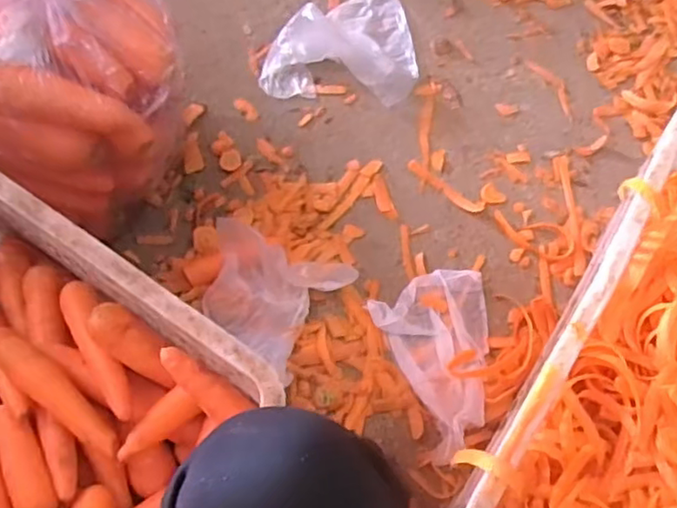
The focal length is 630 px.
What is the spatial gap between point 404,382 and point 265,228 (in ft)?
0.88

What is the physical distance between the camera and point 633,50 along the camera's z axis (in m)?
0.92

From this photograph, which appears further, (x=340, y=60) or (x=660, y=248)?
(x=340, y=60)

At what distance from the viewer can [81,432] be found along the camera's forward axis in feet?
2.06

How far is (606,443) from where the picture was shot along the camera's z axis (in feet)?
1.72

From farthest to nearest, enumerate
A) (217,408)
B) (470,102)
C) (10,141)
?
(470,102) → (10,141) → (217,408)

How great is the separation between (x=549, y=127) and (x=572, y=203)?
0.413ft

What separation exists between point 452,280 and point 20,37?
20.07 inches

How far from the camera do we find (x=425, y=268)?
79.8 cm

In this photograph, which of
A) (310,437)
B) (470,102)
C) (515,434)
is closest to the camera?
(310,437)

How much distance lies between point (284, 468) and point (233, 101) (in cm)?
72.3

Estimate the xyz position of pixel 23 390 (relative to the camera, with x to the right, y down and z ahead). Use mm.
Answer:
(-297, 132, 616)

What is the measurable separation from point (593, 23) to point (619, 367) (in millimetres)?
628

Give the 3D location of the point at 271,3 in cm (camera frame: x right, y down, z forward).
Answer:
(-9.6, -37.3, 100.9)

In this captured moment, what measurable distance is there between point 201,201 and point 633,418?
59.5cm

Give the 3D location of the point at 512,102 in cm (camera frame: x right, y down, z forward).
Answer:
(25.1, -21.3, 90.0)

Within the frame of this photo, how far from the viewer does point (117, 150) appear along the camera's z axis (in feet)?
2.27

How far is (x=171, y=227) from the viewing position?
84.9 centimetres

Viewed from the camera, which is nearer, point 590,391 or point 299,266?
point 590,391

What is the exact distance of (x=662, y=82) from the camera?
0.89 meters

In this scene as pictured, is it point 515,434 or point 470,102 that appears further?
point 470,102

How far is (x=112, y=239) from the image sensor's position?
33.05 inches

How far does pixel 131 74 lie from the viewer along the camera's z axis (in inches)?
26.29
